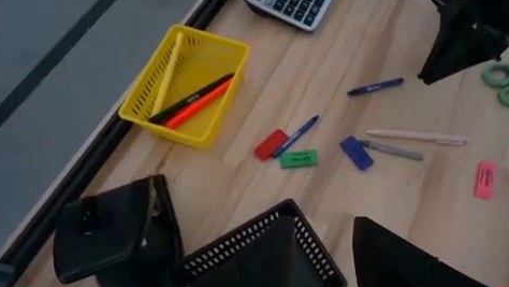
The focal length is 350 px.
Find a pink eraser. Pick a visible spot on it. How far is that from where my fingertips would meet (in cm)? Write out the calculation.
Where the fingertips would meet: at (329, 237), depth ≈ 11.0 cm
Pink eraser: at (486, 168), depth ≈ 46.4 cm
Forward = object depth - fingertip depth = 46.4 - 11.0 = 35.4 cm
Right of the fingertips ≈ 24.4 cm
Down from the fingertips ≈ -3.0 cm
Distance = √(forward² + right² + down²) = √(35.4² + 24.4² + (-3.0)²) = 43.1 cm
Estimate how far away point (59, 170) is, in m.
1.309
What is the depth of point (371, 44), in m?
0.538
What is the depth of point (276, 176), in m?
0.450
